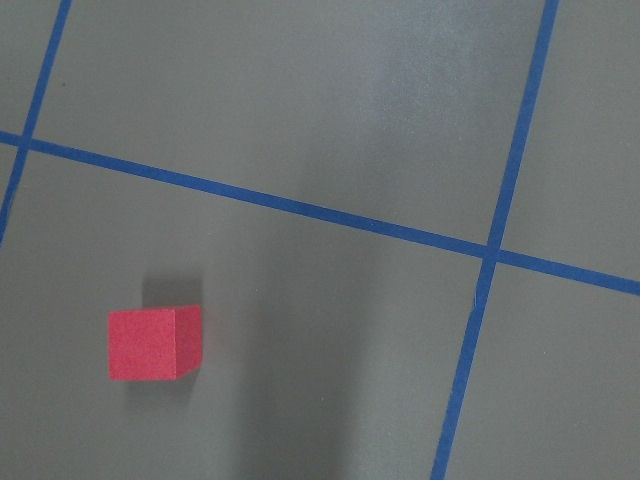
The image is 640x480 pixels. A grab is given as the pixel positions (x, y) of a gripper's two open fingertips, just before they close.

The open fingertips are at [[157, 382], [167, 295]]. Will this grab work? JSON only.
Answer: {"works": true}

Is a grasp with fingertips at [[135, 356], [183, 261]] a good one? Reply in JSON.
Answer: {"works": false, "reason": "finger_hits_object"}

